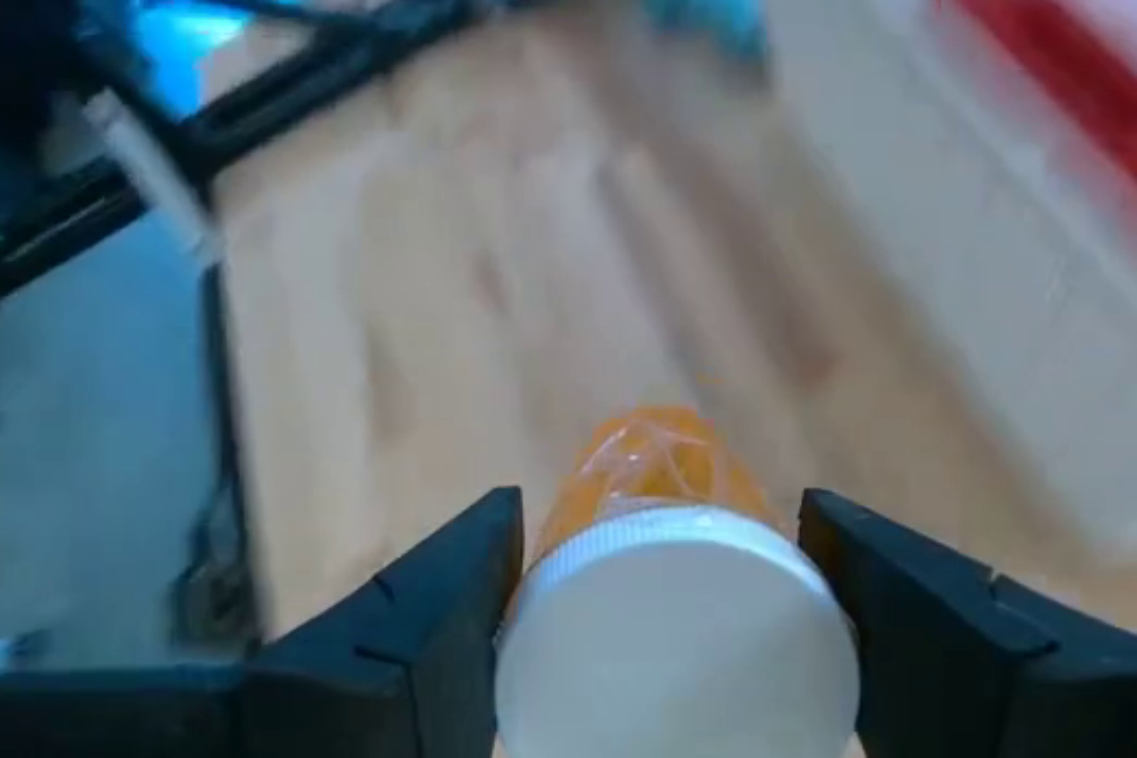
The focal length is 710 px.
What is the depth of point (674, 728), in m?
0.082
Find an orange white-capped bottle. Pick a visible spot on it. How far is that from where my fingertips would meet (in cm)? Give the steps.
Where the fingertips would meet: at (669, 513), depth: about 10.9 cm
Orange white-capped bottle: at (676, 665), depth: about 8.0 cm
Forward = object depth - fingertip depth = 8.0 - 10.9 = -2.9 cm
Right of the fingertips: about -0.2 cm
Down from the fingertips: about 1.2 cm
Distance = sqrt(forward^2 + right^2 + down^2) = sqrt((-2.9)^2 + (-0.2)^2 + 1.2^2) = 3.1 cm
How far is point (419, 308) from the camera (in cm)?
52.2
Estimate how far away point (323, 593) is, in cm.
45.6
